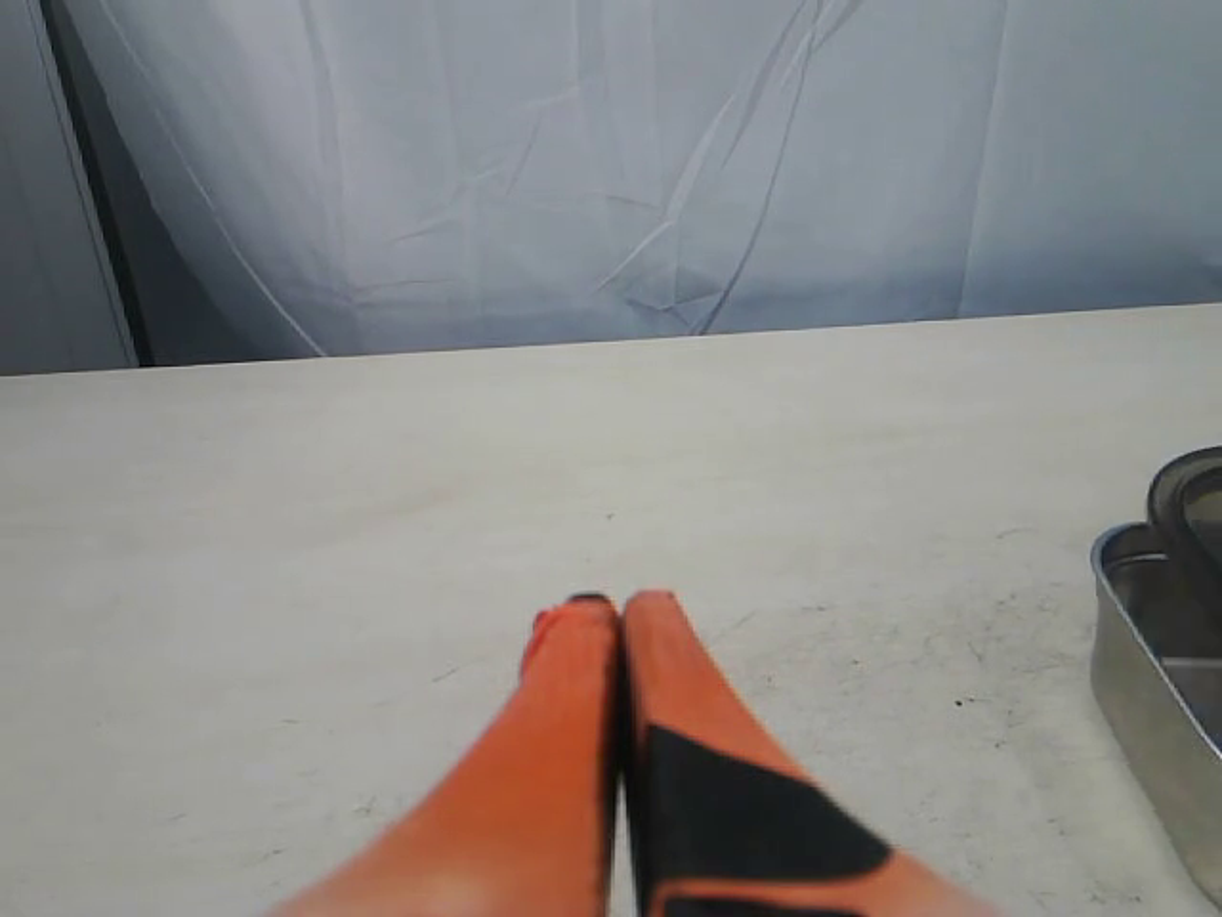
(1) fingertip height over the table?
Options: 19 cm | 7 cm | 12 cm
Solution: 19 cm
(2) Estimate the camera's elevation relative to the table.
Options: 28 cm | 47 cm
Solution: 28 cm
